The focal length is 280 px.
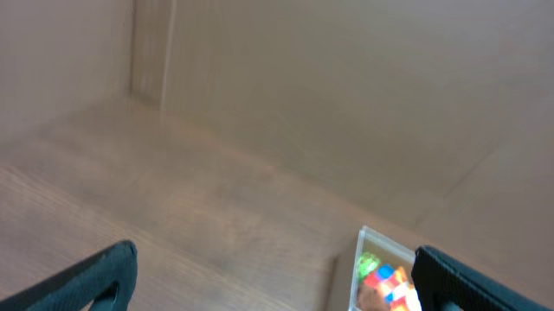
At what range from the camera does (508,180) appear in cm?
66.0

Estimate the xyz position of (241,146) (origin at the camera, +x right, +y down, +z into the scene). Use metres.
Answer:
(-0.106, -0.029, 0.804)

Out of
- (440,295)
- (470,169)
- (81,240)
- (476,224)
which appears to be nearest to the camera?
(440,295)

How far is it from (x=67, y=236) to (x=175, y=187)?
8.18 inches

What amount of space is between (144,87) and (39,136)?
288 millimetres

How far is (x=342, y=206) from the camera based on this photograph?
75.7 cm

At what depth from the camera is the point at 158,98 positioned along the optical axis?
80.0 cm

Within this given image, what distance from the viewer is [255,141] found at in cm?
78.5

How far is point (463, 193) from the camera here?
709 millimetres

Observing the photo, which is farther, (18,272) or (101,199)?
(101,199)

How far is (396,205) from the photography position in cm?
78.0

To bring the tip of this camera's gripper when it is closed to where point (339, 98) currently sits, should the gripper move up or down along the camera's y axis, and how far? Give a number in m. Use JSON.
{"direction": "up", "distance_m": 0.171}

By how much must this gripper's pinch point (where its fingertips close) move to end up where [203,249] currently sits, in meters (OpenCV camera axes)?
(-0.137, 0.139, 0.426)

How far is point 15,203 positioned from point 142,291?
0.873ft

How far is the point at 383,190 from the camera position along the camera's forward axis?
0.766m

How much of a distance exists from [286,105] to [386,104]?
234 mm

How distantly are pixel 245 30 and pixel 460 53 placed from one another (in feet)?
1.473

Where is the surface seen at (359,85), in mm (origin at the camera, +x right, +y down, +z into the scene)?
(183, -159, 633)

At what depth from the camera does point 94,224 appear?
0.484m

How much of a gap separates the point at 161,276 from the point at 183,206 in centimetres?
15.3

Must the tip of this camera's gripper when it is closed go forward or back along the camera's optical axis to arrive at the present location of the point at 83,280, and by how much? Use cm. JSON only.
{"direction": "back", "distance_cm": 2.6}

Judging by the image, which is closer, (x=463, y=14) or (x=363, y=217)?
(x=463, y=14)

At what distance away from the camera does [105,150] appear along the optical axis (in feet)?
2.028

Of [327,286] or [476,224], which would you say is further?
[476,224]

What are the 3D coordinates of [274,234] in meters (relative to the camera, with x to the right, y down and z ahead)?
(-0.007, 0.168, 0.606)

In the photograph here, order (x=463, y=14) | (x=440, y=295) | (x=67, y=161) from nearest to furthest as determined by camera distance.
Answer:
(x=440, y=295), (x=463, y=14), (x=67, y=161)

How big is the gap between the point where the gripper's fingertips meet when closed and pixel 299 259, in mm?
514
